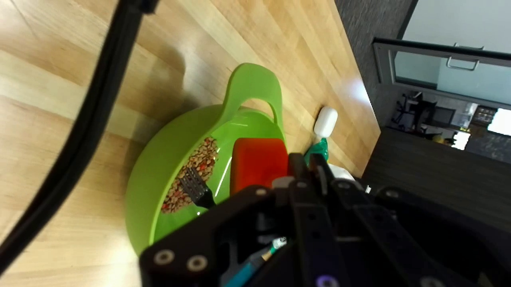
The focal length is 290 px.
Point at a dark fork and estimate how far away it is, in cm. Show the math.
Position in the image: (194, 186)
Opposite edges: (188, 195), (205, 182)
Span in pixels = sqrt((205 - 188)**2 + (195 - 182)**2) = 21 px
Actual span ~ 2.4 cm
Depth = focal length * actual span / span in pixels = 290 * 2.4 / 21 = 33.1 cm
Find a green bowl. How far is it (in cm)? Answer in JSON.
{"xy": [145, 191], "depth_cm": 21.9}
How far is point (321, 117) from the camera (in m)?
0.59
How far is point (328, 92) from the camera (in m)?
0.59
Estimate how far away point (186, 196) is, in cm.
34.5
